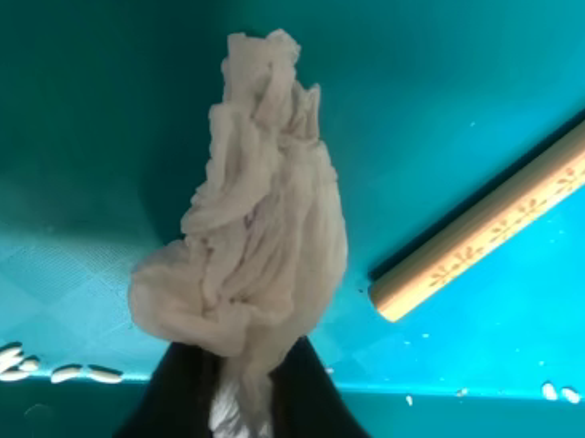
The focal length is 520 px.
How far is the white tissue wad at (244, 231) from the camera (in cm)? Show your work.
True size ~ 2.7 cm
Opposite edges: (190, 210), (343, 271)
Size in the image = sqrt((343 - 190)**2 + (271 - 210)**2) = 165 px
Depth = focal length * true size / size in the image = 520 * 2.7 / 165 = 8.5 cm
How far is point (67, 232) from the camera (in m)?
0.088
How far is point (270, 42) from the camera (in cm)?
7.4
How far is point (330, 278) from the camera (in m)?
0.085
